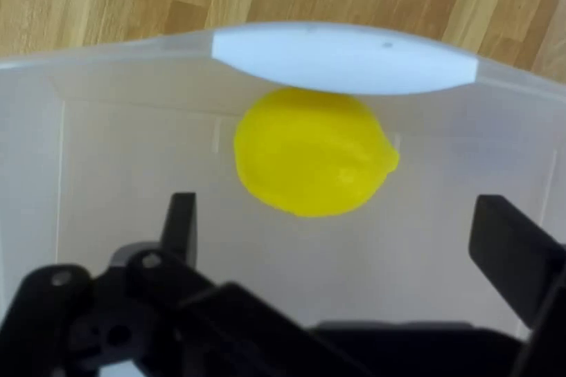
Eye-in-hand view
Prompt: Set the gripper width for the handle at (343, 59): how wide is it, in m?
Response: 0.020 m

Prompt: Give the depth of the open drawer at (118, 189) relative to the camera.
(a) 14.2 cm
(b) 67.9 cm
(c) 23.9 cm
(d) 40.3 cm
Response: (c) 23.9 cm

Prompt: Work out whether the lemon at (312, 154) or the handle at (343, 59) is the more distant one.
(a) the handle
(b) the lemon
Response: (b) the lemon

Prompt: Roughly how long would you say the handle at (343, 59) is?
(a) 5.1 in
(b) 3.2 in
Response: (b) 3.2 in

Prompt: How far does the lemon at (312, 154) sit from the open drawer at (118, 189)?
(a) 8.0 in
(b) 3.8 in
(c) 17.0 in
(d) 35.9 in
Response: (b) 3.8 in

